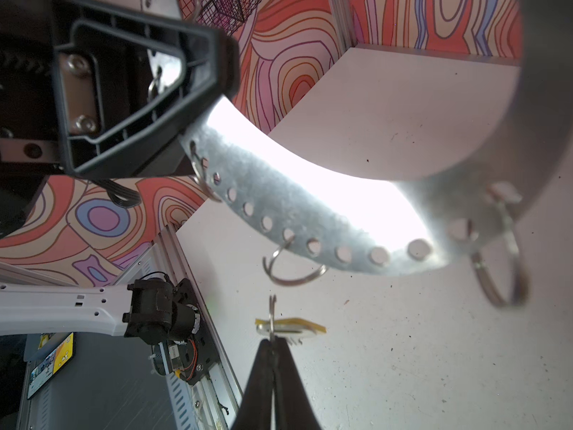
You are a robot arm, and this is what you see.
Q1. Quick one: depth of the spot at pixel column 46, row 235?
A1. 51.5 cm.

Q2. Quick one: depth of the spot at pixel column 36, row 218?
A2. 48.9 cm.

Q3. Quick one: depth of the spot at pixel column 140, row 294?
A3. 37.7 cm.

Q4. Quick one: depth of the spot at pixel column 87, row 130?
A4. 8.9 cm.

